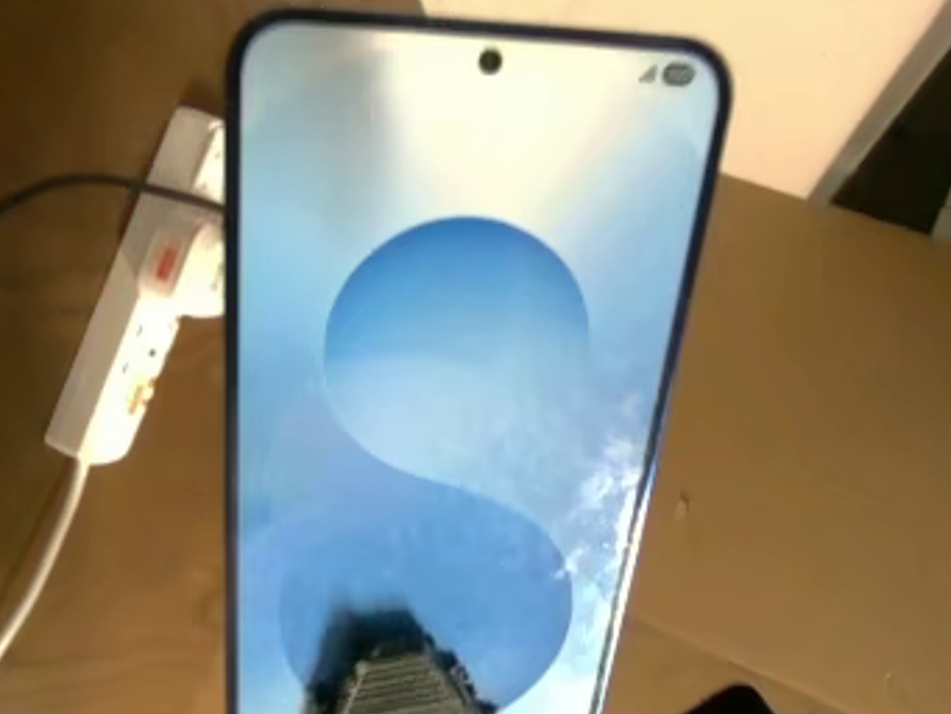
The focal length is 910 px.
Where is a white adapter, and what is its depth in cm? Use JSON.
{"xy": [163, 285], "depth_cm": 48.7}
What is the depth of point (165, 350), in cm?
54.3
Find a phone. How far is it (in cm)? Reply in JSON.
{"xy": [472, 163], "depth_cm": 13.4}
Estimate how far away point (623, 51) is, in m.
0.13
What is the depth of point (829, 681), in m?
0.76
